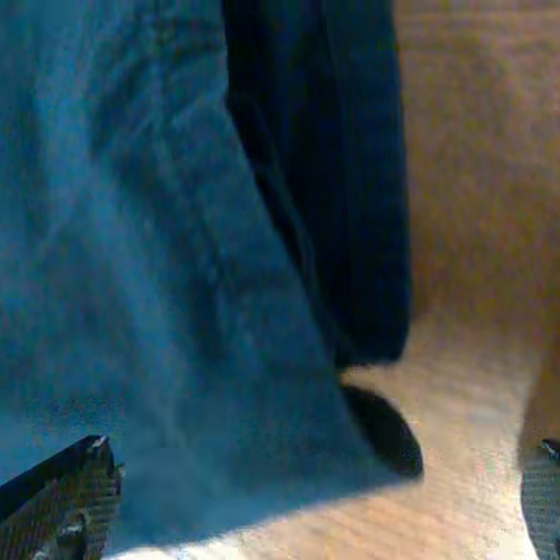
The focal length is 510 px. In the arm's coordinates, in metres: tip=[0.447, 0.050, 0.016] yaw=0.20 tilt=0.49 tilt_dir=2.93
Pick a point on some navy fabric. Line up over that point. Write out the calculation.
Navy fabric: pixel (67, 302)
Where the gripper would land: (339, 439)
Error right in the image ≈ -0.077 m
Error up in the image ≈ 0.020 m
Image right, in the arm's axes = (cos(yaw), sin(yaw)) = (cos(0.20), sin(0.20)) = (0.980, 0.199)
Image up, in the arm's axes = (-sin(yaw), cos(yaw)) = (-0.199, 0.980)
Move = error right * image right + error up * image up = -0.077 * (0.980, 0.199) + 0.020 * (-0.199, 0.980) = (-0.079, 0.004) m
Target = tip + move = (0.447, 0.050) + (-0.079, 0.004) = (0.368, 0.054) m
Length of the move = sqrt((-0.079)^2 + 0.004^2) = 0.079 m
Lined up already (within 0.02 m)? 0.079 >= 0.02, so no
